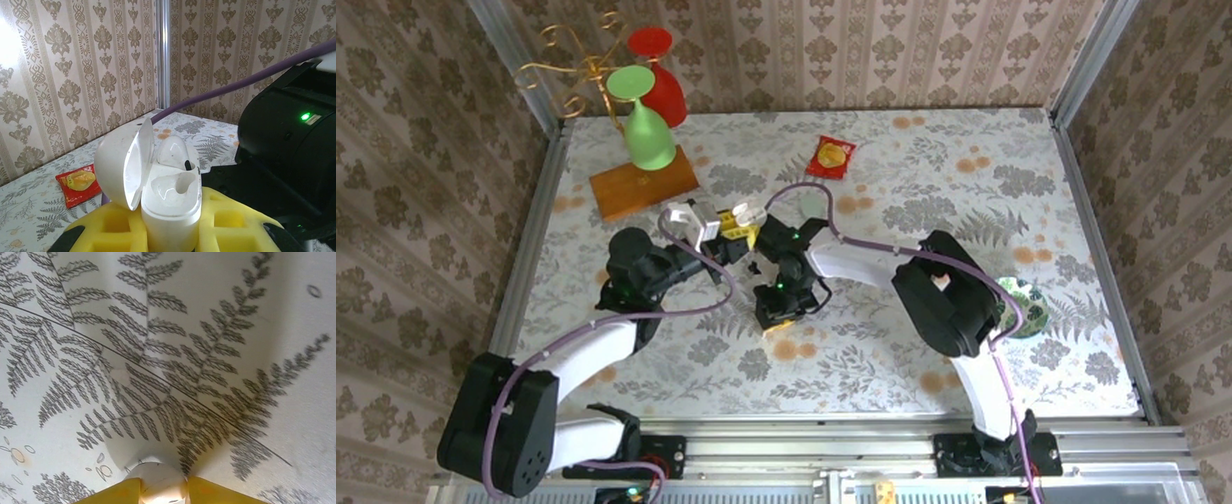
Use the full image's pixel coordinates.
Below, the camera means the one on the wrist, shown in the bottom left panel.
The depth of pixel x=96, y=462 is 0.111 metres.
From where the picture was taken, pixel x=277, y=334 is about 0.063 metres away.
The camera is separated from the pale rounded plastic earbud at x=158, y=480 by 0.090 metres.
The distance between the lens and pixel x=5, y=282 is 0.090 metres.
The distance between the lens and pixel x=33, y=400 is 0.110 metres.
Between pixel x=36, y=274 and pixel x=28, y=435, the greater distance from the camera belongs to pixel x=28, y=435.
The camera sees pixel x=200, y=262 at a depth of 0.064 metres.
